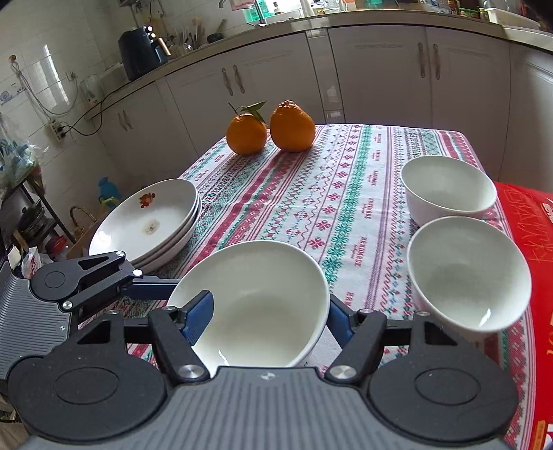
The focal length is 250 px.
Check if the plates is closer to camera than point (61, 142).

Yes.

Point to a bowl, then give the depth in inches.

(256, 298), 6.6 in

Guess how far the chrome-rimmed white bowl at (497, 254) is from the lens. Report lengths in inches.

No chrome-rimmed white bowl visible.

